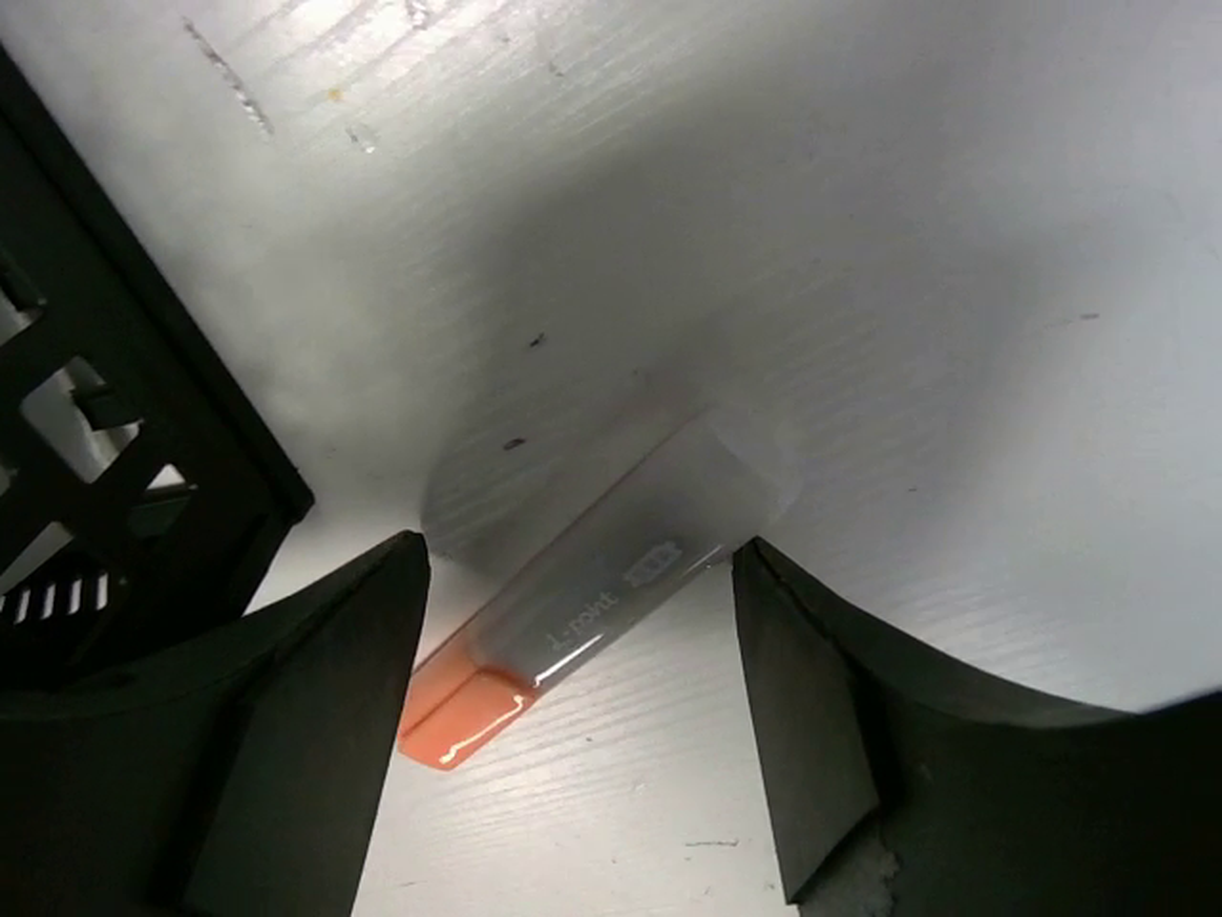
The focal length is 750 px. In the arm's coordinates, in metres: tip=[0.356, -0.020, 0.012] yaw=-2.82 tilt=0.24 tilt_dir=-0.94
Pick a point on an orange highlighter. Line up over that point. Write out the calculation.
Orange highlighter: at (715, 482)
Where the gripper would land: (579, 553)
Offset right in the image: about 0.025 m
Offset up in the image: about 0.024 m
Image right, in the arm's axes = (cos(yaw), sin(yaw)) = (cos(-2.82), sin(-2.82)) = (-0.949, -0.316)
Image up, in the arm's axes = (-sin(yaw), cos(yaw)) = (0.316, -0.949)
Move = offset right * image right + offset up * image up = 0.025 * (-0.949, -0.316) + 0.024 * (0.316, -0.949) = (-0.016, -0.031) m
New position = tip + move = (0.356, -0.020) + (-0.016, -0.031) = (0.340, -0.051) m
Length of the move = sqrt((-0.016)^2 + (-0.031)^2) = 0.035 m
Lined up before moving (within 0.02 m)? 0.035 >= 0.02, so no
